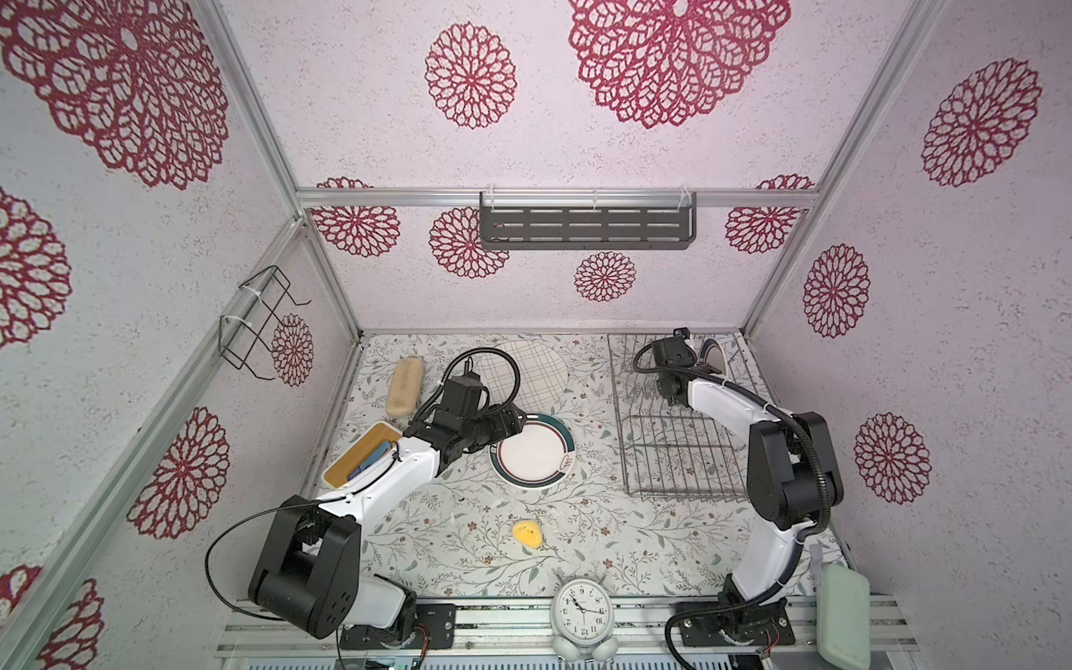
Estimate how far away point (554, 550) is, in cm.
84.6
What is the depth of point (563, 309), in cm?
123.4
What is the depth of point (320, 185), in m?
0.928
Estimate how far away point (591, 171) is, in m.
0.915
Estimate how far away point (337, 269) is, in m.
1.098
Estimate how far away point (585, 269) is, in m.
1.128
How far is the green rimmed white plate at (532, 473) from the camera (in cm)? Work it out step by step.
Real size ≈ 15.5 cm
Edge pixels: (497, 473), (566, 473)
Apparent size = 566 - 497 = 69 px
Focal length ≈ 420 px
Depth = focal length × real size / apparent size = 420 × 15.5 / 69 = 94.3 cm
